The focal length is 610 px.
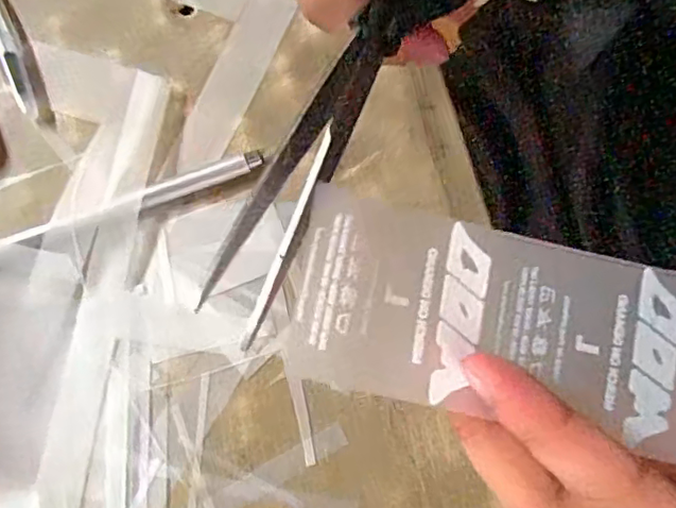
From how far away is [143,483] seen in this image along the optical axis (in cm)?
21.8

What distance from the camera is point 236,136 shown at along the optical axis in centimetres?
25.1

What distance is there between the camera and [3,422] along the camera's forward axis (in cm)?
22.1

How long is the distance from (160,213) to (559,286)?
0.495 ft

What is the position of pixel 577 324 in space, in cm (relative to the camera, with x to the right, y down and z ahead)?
(6.3, 1.9, 16.6)

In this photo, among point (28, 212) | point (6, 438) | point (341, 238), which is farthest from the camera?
point (28, 212)

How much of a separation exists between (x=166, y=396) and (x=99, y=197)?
0.083 metres

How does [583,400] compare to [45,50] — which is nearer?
[583,400]

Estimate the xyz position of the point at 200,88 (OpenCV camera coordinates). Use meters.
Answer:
(-0.059, -0.070, 0.255)

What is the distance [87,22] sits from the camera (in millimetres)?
262

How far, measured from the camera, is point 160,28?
0.262 meters

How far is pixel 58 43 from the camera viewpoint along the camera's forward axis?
0.848 ft

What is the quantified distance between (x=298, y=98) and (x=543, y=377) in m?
0.151

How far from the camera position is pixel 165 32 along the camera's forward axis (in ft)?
0.859

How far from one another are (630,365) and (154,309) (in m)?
0.163

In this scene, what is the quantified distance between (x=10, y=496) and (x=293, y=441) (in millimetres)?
105

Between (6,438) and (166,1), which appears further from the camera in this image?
(166,1)

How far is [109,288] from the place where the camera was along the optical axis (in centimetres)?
23.2

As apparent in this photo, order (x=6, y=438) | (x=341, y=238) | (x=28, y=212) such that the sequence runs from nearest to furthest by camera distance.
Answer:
(x=341, y=238)
(x=6, y=438)
(x=28, y=212)

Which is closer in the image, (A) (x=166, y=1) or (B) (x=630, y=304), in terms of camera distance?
(B) (x=630, y=304)

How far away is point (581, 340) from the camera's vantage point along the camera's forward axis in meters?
0.165

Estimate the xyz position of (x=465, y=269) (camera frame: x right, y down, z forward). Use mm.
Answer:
(33, 4, 164)

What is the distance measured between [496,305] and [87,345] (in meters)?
0.153
